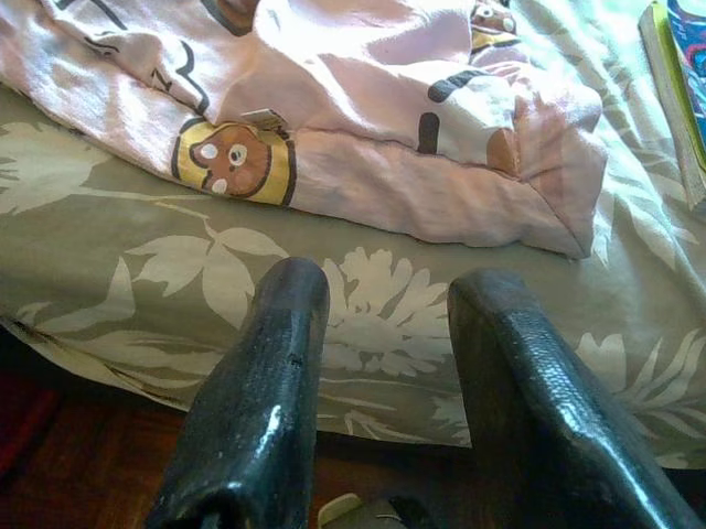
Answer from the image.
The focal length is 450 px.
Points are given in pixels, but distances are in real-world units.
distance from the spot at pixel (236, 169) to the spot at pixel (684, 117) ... 11.7 inches
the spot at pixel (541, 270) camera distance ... 10.0 inches
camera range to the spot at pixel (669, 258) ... 10.4 inches
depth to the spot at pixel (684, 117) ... 11.8 inches
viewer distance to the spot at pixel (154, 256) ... 10.1 inches
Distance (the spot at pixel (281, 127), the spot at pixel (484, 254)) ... 5.3 inches
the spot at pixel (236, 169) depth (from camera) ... 9.7 inches
